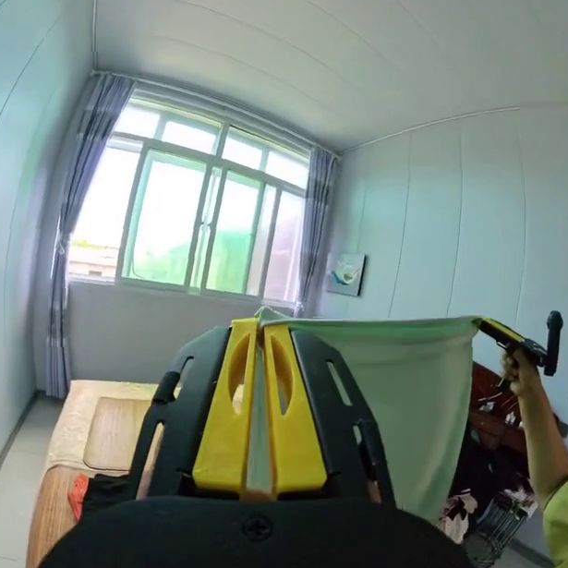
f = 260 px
Looking through the camera, the surface at column 343, row 242 is about 3.17 m away.
The distance from the camera to the surface at column 185, row 221 is 2.51 m.
Checking the surface at column 166, row 340 against the surface at column 100, row 524, the one with less depth is the surface at column 100, row 524.
From the camera's viewpoint, the closer of the surface at column 404, row 246 and the surface at column 264, row 270 is the surface at column 404, row 246.
Along the camera's viewing axis, the surface at column 78, row 349 is 1.91 m out.
